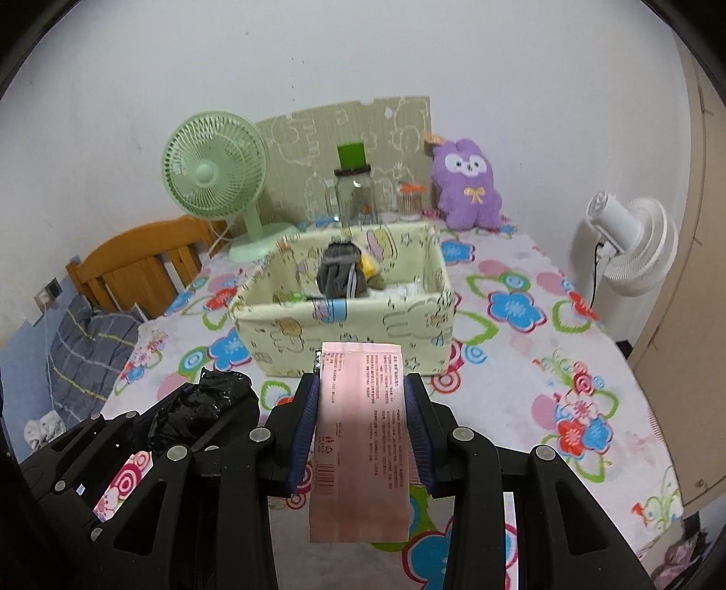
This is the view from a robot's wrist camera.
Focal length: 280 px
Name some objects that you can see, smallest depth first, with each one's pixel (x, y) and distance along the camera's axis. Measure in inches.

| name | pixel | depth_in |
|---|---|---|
| black plastic bag | [196, 409] | 4.3 |
| gray glove | [340, 274] | 11.1 |
| green fan | [214, 163] | 14.7 |
| purple plush toy | [463, 177] | 18.9 |
| glass jar | [351, 199] | 19.6 |

